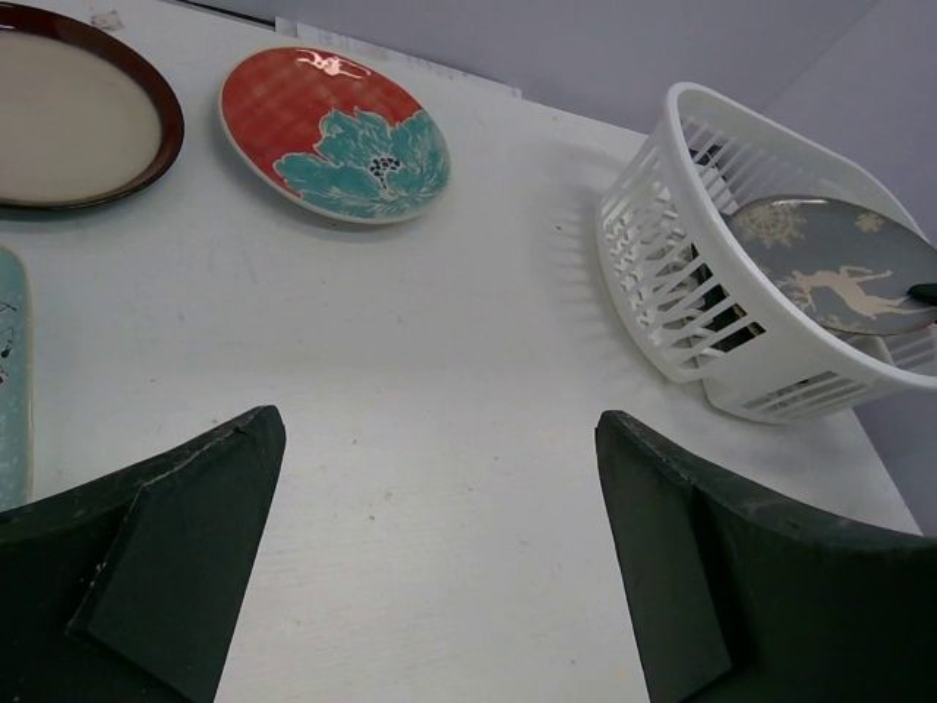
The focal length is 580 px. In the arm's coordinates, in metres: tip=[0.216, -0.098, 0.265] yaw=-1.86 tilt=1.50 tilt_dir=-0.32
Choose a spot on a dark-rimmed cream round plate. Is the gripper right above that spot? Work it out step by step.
Dark-rimmed cream round plate: at (92, 128)
Where the gripper would land: (256, 602)
Error right in the image ≈ -0.192 m
Error up in the image ≈ 0.315 m
Image right, in the arm's axes = (cos(yaw), sin(yaw)) = (cos(-1.86), sin(-1.86)) = (-0.285, -0.958)
Image up, in the arm's axes = (-sin(yaw), cos(yaw)) = (0.958, -0.285)
Move = error right × image right + error up × image up = -0.192 × (-0.285, -0.958) + 0.315 × (0.958, -0.285) = (0.356, 0.094) m
Target = tip + move = (0.216, -0.098) + (0.356, 0.094) = (0.572, -0.004) m
Distance to move = √(0.356² + 0.094²) = 0.368 m
Lined up (within 0.02 m)? 0.368 ≥ 0.02, so no
